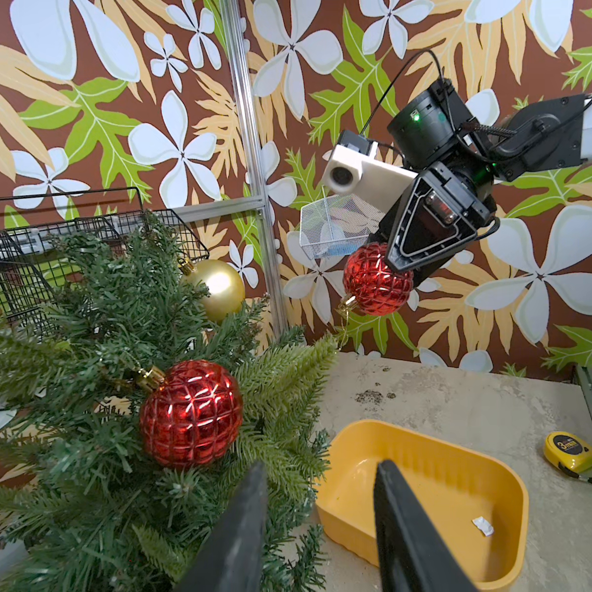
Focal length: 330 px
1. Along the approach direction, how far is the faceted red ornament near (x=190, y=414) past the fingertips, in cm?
6.2 centimeters.
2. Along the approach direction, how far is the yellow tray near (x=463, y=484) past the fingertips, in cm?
22.9 centimeters.
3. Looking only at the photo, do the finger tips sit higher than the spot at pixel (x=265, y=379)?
No.
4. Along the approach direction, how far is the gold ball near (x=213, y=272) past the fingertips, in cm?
19.4 centimeters.
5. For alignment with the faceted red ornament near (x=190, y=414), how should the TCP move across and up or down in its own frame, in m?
0.066 meters left and 0.039 meters down.
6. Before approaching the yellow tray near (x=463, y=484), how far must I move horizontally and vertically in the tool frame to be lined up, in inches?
7.6 inches right and 13.1 inches down.
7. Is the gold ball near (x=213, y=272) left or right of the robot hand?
Left.
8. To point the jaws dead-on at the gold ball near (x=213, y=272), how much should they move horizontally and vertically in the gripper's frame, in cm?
9.1 centimeters left and 2.4 centimeters down.
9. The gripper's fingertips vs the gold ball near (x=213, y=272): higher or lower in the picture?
Lower.
